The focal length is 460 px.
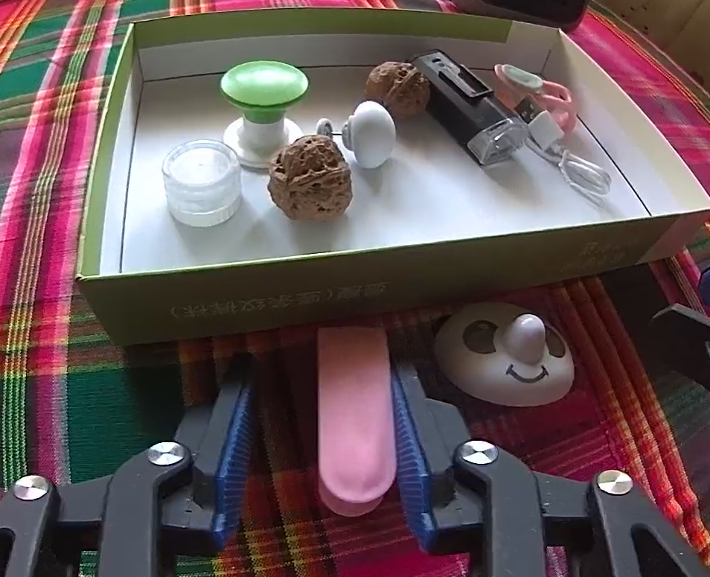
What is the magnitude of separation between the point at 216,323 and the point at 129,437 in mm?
42

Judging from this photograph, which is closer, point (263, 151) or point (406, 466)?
point (406, 466)

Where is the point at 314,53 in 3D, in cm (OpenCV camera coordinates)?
(-1.9, -11.7, 20.7)

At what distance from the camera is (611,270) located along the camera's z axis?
0.17 m

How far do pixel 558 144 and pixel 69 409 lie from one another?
0.23 metres

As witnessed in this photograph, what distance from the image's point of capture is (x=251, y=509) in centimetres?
11.0

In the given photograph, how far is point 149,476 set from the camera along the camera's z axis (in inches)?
2.84

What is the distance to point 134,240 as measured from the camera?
0.469ft

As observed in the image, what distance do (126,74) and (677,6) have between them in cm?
81.7

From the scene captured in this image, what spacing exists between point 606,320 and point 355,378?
10.8 centimetres

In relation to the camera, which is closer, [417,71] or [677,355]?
[677,355]

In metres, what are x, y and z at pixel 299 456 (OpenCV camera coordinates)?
(-0.014, 0.046, 0.119)

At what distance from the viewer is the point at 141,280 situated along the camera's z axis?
0.10 meters

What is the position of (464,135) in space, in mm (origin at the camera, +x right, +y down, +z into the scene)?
(50, -67, 192)

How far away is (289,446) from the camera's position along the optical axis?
12.0cm

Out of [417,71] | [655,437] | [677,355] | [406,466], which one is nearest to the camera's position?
[406,466]

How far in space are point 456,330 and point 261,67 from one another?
12.0 cm

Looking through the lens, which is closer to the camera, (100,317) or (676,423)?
(100,317)

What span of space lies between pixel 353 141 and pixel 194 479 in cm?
12.9

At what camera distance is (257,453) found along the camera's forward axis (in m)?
0.12

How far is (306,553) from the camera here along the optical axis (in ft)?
0.34

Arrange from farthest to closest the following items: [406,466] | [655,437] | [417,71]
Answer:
1. [417,71]
2. [655,437]
3. [406,466]

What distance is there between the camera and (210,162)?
0.473 feet
